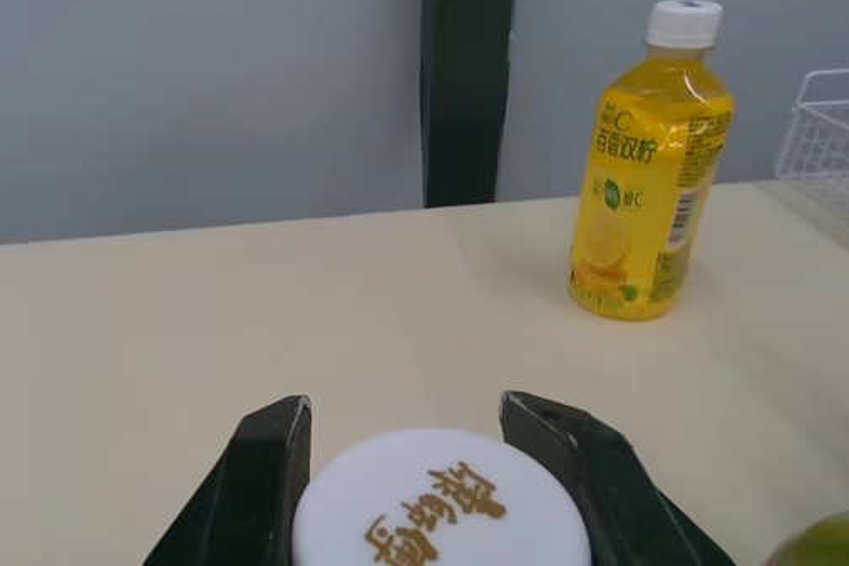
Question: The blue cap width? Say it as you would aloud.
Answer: Not in this picture.

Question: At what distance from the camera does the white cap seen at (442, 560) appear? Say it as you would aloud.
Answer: Sixty-five millimetres.

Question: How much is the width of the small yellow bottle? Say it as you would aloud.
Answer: Sixty-two millimetres.

